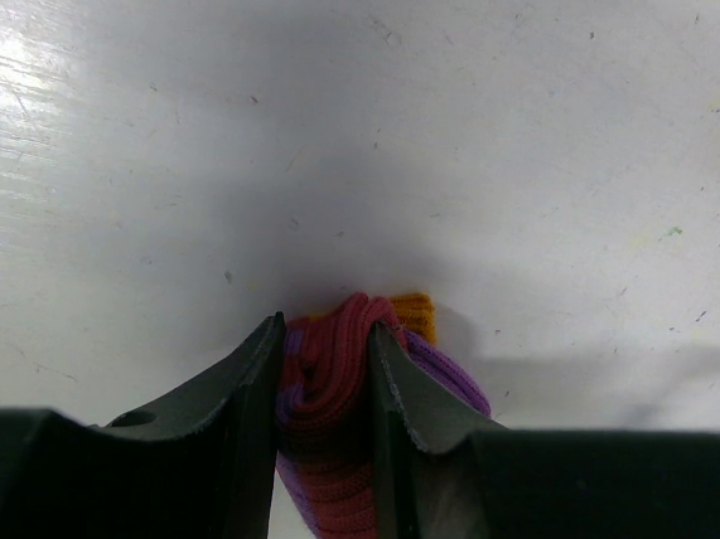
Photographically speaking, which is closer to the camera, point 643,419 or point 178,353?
point 178,353

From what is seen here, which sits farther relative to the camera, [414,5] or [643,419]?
[643,419]

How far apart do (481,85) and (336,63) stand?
41mm

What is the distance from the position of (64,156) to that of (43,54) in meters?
0.022

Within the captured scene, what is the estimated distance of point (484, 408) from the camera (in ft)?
0.555

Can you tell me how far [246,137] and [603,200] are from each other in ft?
0.407

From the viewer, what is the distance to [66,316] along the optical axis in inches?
5.25

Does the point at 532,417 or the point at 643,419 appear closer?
the point at 532,417

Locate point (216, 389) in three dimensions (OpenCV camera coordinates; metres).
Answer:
(-0.026, 0.022, 0.089)

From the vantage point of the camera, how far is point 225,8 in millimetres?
104

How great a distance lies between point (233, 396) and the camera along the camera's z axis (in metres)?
0.086

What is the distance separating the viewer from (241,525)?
82 mm

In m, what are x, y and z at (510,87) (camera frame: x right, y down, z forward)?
(0.041, -0.050, 0.136)

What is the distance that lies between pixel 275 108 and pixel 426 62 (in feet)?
0.132

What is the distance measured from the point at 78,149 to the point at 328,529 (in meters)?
0.119

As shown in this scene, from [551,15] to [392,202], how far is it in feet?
0.209

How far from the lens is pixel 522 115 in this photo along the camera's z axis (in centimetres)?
14.3

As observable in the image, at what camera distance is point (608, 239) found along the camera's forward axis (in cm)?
18.5

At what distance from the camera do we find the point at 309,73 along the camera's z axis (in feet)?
0.386

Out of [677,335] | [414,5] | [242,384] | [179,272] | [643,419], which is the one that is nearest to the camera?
[242,384]

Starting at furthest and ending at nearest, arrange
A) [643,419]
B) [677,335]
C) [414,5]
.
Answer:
[643,419] → [677,335] → [414,5]

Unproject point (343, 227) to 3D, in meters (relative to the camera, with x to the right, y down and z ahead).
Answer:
(-0.005, -0.012, 0.145)

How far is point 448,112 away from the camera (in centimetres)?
13.5
